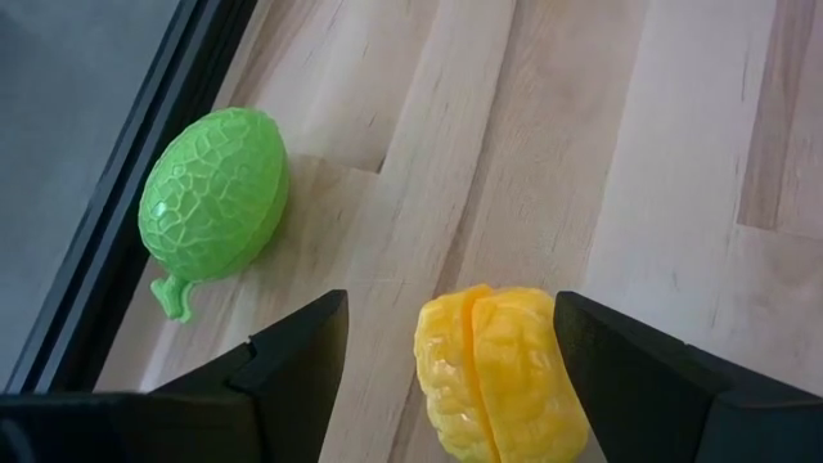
If I add a logo on one half, which half makes it overlap the small green lime-like fruit seen at (212, 201), right or left?
1) right
2) left
2

If the small green lime-like fruit seen at (212, 201) tows the yellow fruit seen at (507, 417) behind it, which way is the pair heading in the image, right or left?
1) right
2) left
2

If the photo is rotated 90 degrees clockwise, which ends up farther right: the yellow fruit seen at (507, 417) or the small green lime-like fruit seen at (212, 201)?
1) the yellow fruit
2) the small green lime-like fruit
2

